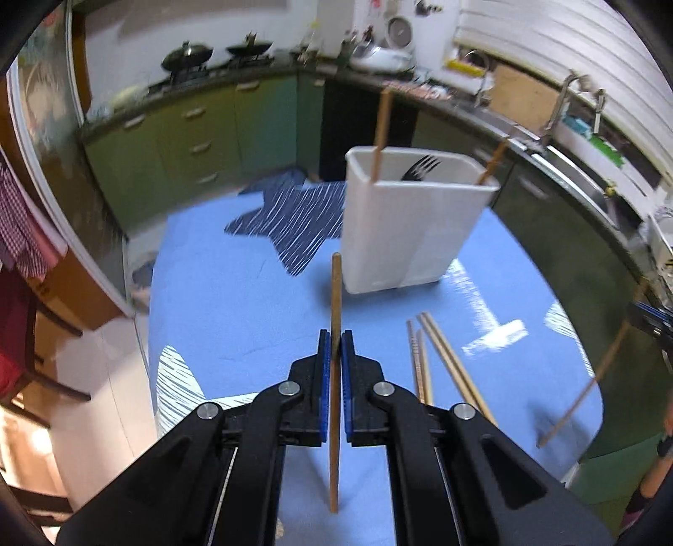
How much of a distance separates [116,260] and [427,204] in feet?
4.842

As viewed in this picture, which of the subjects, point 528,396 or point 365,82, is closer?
point 528,396

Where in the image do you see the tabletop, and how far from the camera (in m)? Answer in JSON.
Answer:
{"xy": [236, 311], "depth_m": 0.284}

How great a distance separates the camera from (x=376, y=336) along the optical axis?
27.8 centimetres

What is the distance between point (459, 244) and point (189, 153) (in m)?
1.472

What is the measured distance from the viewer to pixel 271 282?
1.027ft

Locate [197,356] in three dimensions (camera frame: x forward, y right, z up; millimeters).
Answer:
(245, -150, -90)

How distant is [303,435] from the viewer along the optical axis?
0.215 ft

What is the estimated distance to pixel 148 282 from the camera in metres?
0.934

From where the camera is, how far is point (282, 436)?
65mm

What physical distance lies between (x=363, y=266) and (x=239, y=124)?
1.432 m

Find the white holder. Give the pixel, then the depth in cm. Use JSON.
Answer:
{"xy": [404, 227], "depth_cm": 22.7}

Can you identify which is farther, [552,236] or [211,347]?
[552,236]

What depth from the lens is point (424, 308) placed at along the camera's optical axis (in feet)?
1.000

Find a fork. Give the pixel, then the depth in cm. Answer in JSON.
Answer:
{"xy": [421, 167], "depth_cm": 23.9}

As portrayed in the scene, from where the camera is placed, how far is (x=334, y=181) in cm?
148.3

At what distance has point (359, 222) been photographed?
0.724 feet

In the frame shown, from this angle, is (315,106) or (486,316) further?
(315,106)

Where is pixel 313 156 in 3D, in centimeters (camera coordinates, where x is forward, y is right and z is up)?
(152.0, -13.1, 74.9)

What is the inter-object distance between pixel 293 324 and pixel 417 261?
154 millimetres
